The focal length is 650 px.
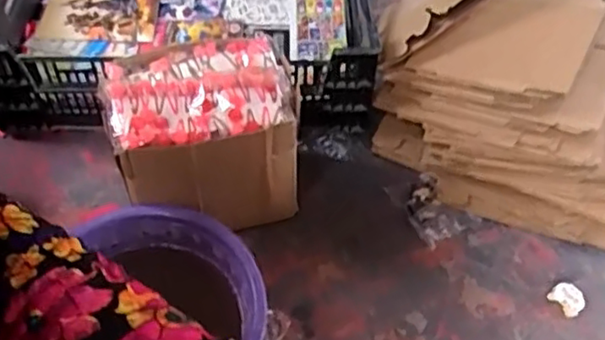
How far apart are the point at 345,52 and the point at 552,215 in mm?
390

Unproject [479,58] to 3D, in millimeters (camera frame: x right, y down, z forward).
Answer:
(269, -169, 982)

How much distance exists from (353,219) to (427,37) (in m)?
0.29

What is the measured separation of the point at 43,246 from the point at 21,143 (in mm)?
853

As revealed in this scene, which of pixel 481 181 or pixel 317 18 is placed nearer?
pixel 481 181

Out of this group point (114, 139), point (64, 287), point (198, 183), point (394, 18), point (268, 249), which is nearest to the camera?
point (64, 287)

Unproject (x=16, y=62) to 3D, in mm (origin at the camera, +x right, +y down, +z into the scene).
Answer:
(-427, -161, 966)

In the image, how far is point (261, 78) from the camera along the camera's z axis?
81.4 centimetres

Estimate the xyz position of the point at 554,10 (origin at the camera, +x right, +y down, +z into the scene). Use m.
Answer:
(0.377, -0.238, 0.965)

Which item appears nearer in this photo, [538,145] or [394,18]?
[538,145]

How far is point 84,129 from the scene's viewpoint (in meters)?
1.08

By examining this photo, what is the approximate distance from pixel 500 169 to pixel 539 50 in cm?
19.2

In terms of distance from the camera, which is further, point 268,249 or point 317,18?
point 317,18

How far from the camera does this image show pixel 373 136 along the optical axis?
1.06 m

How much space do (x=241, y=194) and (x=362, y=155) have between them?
0.24 metres

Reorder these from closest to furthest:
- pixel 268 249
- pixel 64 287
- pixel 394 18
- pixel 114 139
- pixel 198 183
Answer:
pixel 64 287, pixel 114 139, pixel 198 183, pixel 268 249, pixel 394 18

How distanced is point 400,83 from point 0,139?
67.4 centimetres

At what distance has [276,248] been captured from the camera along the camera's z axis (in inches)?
36.81

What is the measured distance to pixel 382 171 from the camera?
100.4 cm

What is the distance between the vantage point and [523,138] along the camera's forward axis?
912 millimetres

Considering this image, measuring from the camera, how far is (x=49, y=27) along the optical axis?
114.0cm

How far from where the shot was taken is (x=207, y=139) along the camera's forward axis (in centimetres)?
79.0

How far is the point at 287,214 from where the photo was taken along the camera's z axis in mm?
956
